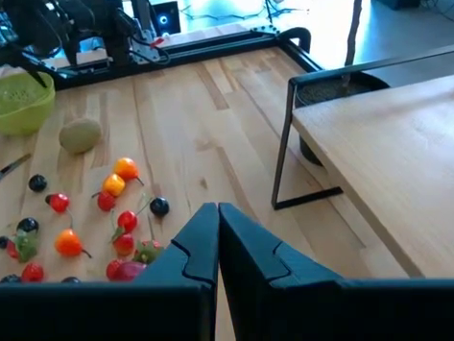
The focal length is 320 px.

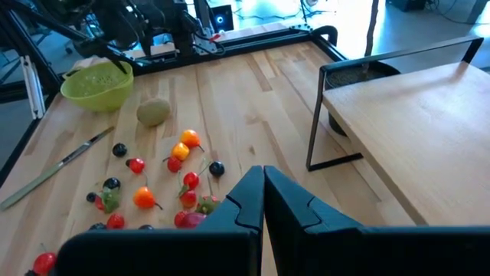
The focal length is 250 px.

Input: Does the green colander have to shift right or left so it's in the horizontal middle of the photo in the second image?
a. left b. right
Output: b
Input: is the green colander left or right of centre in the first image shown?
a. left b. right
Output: a
